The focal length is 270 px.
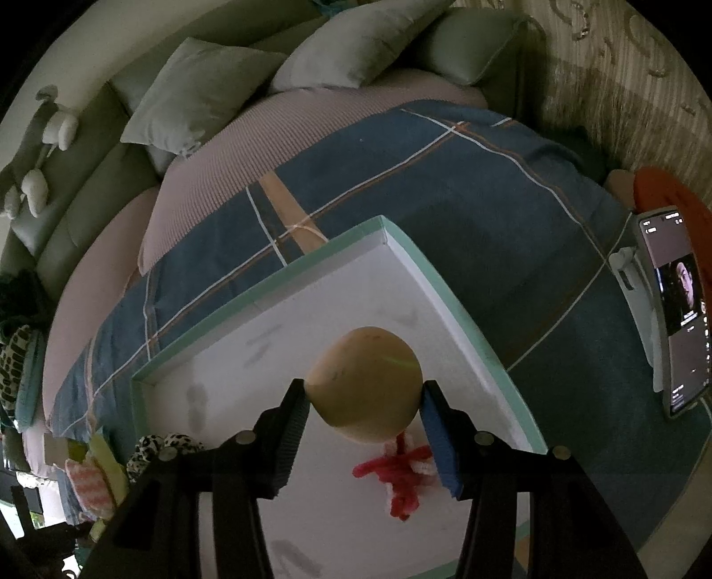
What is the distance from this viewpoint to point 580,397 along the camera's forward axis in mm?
137

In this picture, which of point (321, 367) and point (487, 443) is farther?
point (321, 367)

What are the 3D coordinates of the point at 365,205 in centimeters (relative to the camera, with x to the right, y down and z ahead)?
(0.4, -10.3, 24.7)

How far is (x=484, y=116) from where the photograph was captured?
0.827ft

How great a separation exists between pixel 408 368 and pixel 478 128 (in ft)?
0.967

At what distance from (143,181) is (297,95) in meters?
0.620

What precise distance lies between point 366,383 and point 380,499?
103mm

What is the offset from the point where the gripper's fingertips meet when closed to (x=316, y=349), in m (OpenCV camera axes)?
(-0.034, -0.010, 0.070)

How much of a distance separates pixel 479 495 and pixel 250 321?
216 mm

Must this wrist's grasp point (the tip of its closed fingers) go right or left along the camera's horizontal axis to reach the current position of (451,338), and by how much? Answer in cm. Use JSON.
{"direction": "right", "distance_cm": 6.0}

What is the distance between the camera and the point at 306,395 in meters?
0.110

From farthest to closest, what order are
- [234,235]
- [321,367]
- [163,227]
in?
1. [163,227]
2. [234,235]
3. [321,367]

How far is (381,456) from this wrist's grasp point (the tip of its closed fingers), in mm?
63

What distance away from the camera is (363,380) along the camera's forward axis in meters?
0.103

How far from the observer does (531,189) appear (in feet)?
0.657

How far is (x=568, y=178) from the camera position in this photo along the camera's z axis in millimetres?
194

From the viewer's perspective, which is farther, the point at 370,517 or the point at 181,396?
the point at 181,396

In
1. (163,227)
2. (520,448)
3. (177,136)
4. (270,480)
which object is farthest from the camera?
(177,136)

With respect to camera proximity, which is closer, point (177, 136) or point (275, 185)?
point (275, 185)

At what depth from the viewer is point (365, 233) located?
20.6 centimetres

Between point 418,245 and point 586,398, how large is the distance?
0.176m

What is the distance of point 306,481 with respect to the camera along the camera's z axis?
0.530ft

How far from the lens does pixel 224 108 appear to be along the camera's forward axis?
48.3cm

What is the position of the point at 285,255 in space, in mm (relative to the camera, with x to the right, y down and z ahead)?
(-71, -55, 250)

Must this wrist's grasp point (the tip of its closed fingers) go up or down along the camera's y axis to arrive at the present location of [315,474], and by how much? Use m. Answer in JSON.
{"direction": "down", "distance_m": 0.073}

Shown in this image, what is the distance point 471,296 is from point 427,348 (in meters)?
0.050

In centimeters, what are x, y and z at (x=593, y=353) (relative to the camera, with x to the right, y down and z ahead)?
(17.0, 2.9, 14.4)
